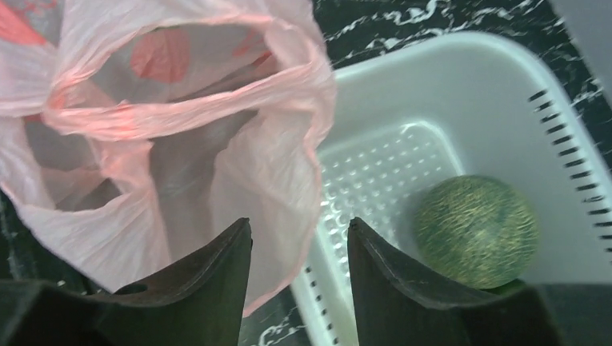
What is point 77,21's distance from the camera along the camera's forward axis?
7.65 inches

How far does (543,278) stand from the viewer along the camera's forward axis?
392 millimetres

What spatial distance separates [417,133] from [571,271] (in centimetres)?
22.5

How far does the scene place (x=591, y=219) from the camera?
31.8cm

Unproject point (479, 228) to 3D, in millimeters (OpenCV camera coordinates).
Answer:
(160, 51, 319)

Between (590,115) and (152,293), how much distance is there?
23.77 inches

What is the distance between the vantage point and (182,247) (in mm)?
412

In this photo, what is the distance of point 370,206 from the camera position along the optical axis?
0.44 metres

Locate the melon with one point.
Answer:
(475, 232)

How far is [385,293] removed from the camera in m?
0.08

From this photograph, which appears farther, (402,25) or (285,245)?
(402,25)

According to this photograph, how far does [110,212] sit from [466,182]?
318mm

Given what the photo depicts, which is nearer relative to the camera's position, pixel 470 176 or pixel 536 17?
pixel 470 176

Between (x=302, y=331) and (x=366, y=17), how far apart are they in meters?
0.43

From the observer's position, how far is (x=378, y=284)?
8.8cm

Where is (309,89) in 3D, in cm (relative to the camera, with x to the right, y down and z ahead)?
(0.2, -5.4, 22.3)

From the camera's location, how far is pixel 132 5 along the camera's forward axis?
19.8 centimetres

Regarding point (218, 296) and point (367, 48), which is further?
point (367, 48)
